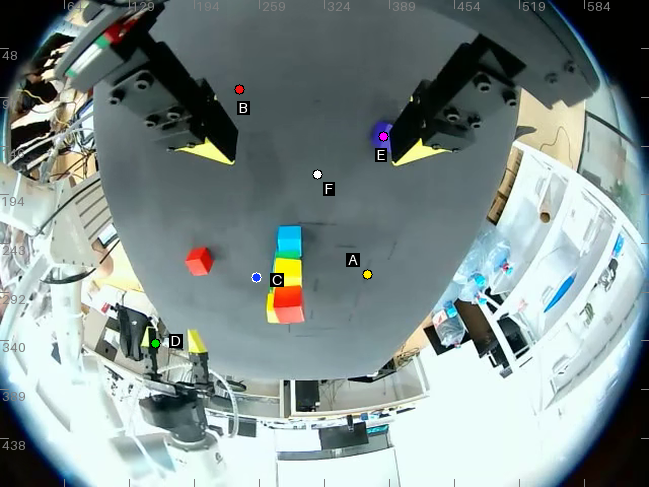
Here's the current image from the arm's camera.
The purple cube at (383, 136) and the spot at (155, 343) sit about 0.45 m from each other.
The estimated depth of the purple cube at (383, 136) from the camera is 0.20 m.
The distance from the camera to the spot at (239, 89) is 0.18 m.
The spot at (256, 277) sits 0.34 m from the camera.
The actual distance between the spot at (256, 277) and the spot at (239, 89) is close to 0.28 m.
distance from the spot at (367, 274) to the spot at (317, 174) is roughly 0.20 m
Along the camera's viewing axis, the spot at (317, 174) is 0.25 m out.
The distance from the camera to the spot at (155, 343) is 0.25 m.
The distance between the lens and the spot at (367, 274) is 0.36 m.
